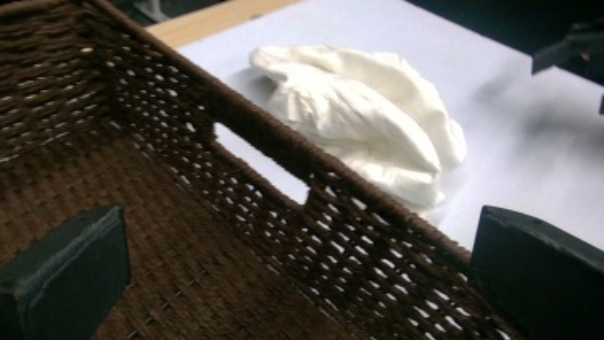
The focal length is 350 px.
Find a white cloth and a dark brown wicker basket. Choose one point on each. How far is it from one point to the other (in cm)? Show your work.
White cloth: at (353, 99), depth ≈ 28.7 cm
Dark brown wicker basket: at (289, 294), depth ≈ 24.8 cm
Offset across the image ≈ 15.9 cm
Depth offset = 28.7 - 24.8 = 3.9 cm
Total distance = √(offset across the image² + depth offset²) = √(15.9² + 3.9²) = 16.4 cm
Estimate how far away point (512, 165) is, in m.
0.394
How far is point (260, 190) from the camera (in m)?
0.230
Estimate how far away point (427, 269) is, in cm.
16.7
